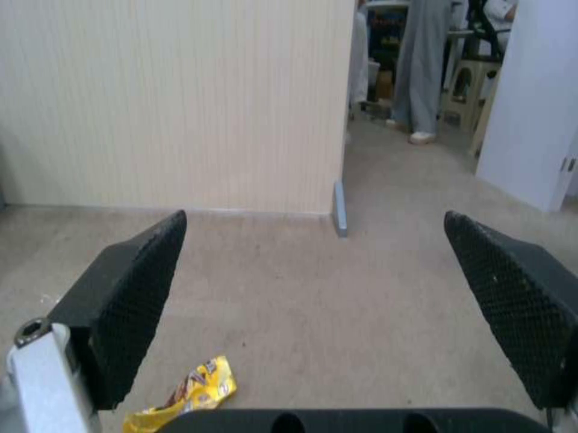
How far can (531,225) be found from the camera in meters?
1.22

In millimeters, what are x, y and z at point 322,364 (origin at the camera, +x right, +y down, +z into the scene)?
(67, 235, 622)

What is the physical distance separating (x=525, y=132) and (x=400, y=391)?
1265mm

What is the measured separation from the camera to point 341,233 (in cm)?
106.9

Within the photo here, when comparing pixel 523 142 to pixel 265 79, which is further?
pixel 523 142

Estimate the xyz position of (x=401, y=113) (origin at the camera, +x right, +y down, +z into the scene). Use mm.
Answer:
(899, -631, 2370)

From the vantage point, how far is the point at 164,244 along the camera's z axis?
0.10 meters

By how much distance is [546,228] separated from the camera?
1198 millimetres

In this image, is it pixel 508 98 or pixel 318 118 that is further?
pixel 508 98

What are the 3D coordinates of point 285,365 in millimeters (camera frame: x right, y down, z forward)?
(-11, 234, 615)

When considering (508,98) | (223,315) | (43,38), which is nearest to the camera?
(223,315)

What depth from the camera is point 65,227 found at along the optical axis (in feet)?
3.27

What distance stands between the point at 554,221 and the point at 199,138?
4.906 feet

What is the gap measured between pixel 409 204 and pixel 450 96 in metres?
1.87

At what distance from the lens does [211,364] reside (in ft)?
1.82

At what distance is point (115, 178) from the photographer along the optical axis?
1100mm

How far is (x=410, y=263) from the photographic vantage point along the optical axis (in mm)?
948

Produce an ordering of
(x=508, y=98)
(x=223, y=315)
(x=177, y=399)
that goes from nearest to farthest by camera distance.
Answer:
(x=177, y=399) < (x=223, y=315) < (x=508, y=98)

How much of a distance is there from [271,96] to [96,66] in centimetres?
57.5

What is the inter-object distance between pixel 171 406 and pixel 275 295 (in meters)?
0.34

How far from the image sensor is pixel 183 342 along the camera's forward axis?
0.65 m

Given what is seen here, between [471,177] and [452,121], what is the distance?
1.29 m

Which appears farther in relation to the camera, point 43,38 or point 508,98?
point 508,98
